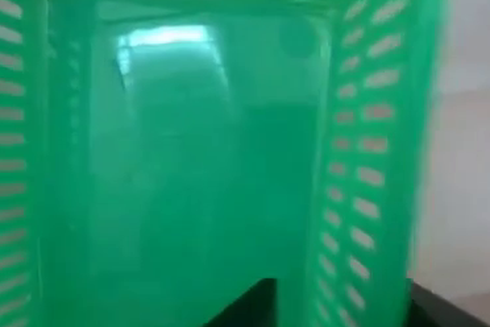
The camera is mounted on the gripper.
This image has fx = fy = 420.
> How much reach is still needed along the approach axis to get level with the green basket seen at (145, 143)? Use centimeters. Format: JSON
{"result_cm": 3.8}
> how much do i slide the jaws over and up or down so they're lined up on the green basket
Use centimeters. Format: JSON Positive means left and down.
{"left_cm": 5.7, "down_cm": -3.2}
